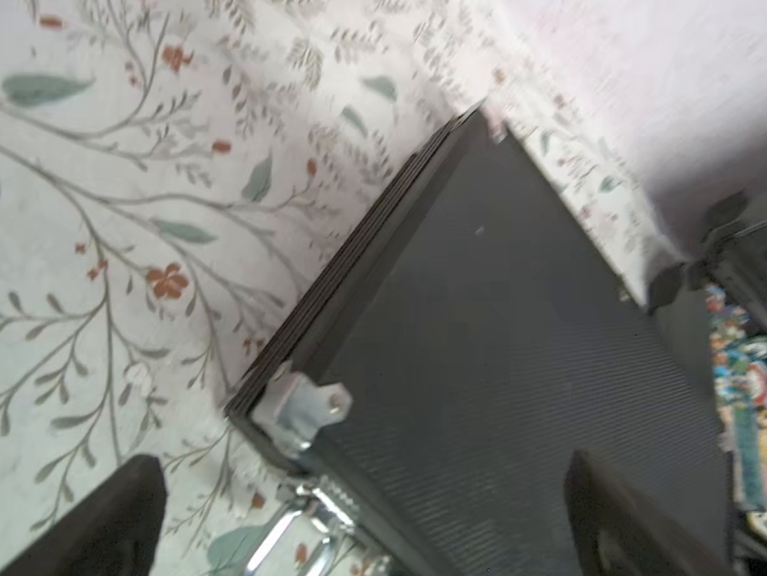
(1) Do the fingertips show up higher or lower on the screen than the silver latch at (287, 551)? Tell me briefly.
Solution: The fingertips are higher in the camera image.
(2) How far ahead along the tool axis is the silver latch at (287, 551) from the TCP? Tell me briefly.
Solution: That'd be 1.6 inches.
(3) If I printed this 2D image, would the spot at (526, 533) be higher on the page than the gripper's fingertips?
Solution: No.
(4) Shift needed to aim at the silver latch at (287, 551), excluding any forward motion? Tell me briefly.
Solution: Just 1.4 inches left and 4.1 inches down.
